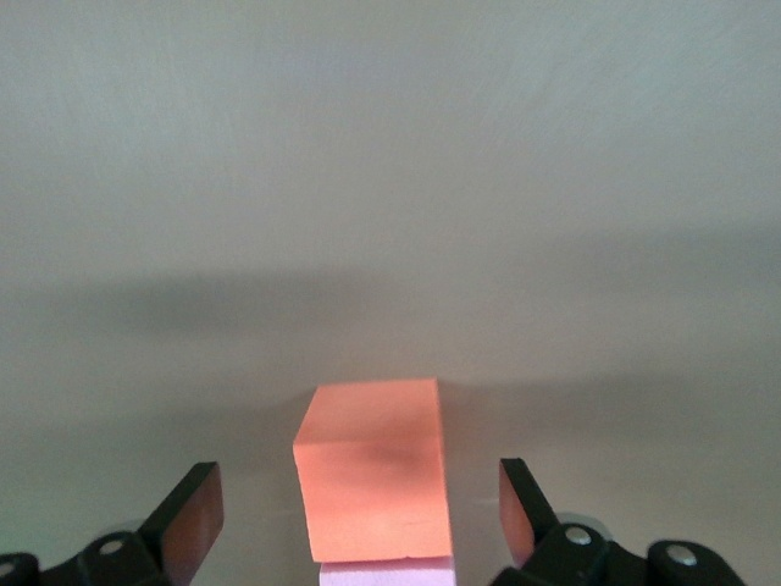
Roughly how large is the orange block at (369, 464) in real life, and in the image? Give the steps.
Physical size ~ 8.1 cm
Endpoints: (363, 382), (377, 559)
Size in pixels = sqrt((377 - 363)**2 + (559 - 382)**2) = 178 px
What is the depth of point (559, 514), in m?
0.26
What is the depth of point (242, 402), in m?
0.26
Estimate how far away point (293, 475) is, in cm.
26.6
